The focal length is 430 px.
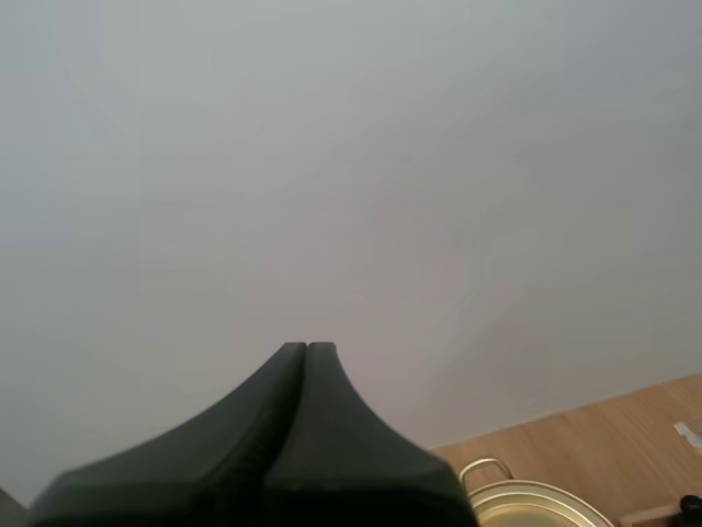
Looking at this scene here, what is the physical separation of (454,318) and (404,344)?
62 millimetres

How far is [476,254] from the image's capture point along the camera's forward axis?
429 millimetres

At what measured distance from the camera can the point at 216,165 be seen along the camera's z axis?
0.358 metres

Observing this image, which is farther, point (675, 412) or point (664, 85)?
point (675, 412)

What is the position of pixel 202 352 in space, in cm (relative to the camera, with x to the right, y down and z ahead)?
(-16.6, 9.6, 45.2)

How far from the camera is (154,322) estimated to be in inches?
16.82

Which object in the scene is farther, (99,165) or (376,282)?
(376,282)

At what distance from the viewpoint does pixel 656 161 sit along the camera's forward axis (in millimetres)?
401

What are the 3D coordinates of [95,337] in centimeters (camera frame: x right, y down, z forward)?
(-26.6, 7.6, 42.8)

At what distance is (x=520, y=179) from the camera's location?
395mm

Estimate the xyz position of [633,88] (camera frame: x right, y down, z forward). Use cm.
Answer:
(23.8, -15.1, 36.5)

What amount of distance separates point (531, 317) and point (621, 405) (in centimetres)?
19.1

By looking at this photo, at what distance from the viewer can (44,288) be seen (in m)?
0.397

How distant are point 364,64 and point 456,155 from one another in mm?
111

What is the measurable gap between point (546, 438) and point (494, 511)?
0.535 feet

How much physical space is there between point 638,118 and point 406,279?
0.843ft

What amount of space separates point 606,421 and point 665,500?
0.102 m

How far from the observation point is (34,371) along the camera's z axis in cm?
44.0

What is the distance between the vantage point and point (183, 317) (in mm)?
429

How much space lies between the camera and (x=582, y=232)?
0.430 metres

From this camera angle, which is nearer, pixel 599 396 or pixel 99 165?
pixel 99 165

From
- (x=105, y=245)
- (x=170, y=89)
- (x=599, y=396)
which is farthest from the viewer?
(x=599, y=396)

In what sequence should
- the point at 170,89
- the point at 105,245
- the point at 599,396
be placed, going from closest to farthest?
the point at 170,89 < the point at 105,245 < the point at 599,396
